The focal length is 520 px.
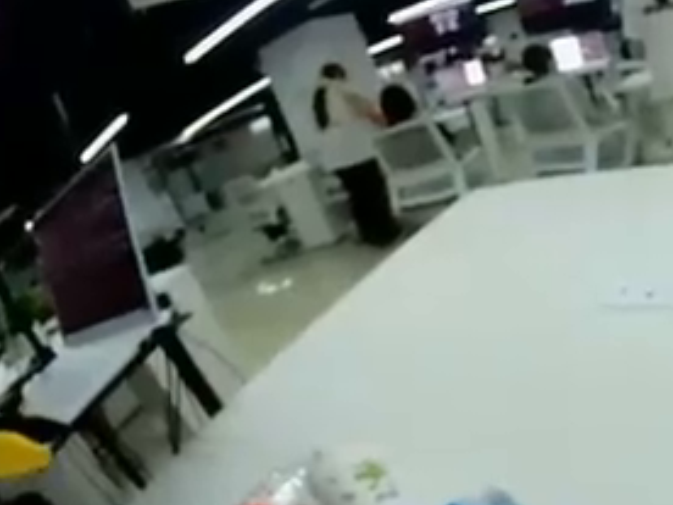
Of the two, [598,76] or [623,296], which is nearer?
[623,296]

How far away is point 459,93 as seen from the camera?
355.9cm

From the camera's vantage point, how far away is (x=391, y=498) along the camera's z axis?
309mm

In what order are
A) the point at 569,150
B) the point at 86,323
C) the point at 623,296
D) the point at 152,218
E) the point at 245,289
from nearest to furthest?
the point at 623,296 < the point at 86,323 < the point at 569,150 < the point at 245,289 < the point at 152,218

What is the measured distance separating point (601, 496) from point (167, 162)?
5322 millimetres

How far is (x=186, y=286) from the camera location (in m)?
2.047

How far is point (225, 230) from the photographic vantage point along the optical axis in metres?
4.839

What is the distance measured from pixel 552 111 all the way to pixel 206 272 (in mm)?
3242

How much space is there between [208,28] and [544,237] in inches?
174.87

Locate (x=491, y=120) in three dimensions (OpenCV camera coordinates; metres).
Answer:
(1.007, -0.942, 3.372)

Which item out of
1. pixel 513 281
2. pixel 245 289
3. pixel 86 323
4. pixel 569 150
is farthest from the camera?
pixel 245 289

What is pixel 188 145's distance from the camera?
5.123 metres

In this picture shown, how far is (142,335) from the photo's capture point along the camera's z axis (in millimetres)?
635

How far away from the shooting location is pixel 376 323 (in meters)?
0.728

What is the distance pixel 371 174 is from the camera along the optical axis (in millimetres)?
3332

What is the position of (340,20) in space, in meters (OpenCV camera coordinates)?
(-0.046, -2.216, 4.558)

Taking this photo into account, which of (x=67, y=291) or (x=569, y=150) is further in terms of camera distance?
(x=569, y=150)

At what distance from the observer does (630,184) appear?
891 millimetres

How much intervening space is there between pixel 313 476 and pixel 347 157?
304.6 centimetres

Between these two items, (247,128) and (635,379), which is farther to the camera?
(247,128)

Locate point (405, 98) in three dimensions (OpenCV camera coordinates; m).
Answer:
(0.349, -0.861, 2.760)

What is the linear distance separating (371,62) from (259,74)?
1131 mm

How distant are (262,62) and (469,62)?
2151 mm
